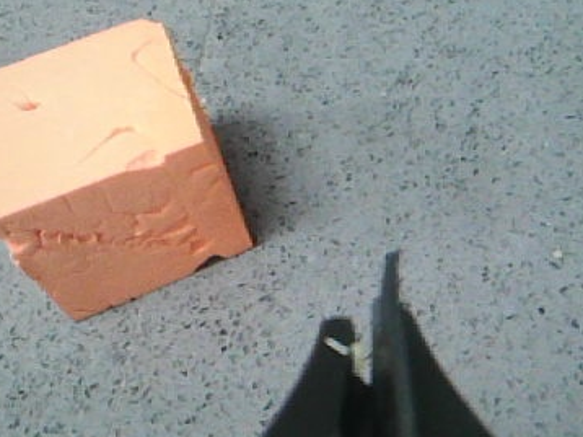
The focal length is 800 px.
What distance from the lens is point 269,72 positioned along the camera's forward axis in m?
0.318

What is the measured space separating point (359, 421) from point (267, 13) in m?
0.268

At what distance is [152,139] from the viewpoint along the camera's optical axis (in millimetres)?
229

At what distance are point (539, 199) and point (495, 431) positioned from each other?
0.079 metres

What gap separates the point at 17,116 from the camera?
244mm

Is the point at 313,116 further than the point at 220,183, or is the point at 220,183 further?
the point at 313,116

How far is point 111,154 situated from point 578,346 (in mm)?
145

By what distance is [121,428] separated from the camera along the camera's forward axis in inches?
9.81

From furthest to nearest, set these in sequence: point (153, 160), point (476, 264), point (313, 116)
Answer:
1. point (313, 116)
2. point (476, 264)
3. point (153, 160)

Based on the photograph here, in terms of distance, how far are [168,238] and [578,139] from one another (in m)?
0.143

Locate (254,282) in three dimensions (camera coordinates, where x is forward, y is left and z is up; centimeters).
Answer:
(26.6, 1.2, -2.1)

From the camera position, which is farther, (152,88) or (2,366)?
(2,366)

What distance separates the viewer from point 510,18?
1.012ft

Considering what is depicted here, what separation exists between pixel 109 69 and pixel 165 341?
0.087 m

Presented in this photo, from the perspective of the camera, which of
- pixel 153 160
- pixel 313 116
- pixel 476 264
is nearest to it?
pixel 153 160

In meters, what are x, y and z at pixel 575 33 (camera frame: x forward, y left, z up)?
(0.298, -0.109, 0.071)

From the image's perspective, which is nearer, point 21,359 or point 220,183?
point 220,183

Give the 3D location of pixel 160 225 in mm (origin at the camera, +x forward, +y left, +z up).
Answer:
(247, 39, -2)

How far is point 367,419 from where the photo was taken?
0.317ft

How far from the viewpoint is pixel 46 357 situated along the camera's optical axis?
0.267 m

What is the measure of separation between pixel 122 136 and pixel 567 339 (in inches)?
5.59

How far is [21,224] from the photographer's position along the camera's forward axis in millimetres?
228

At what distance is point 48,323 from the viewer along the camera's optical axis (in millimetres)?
275
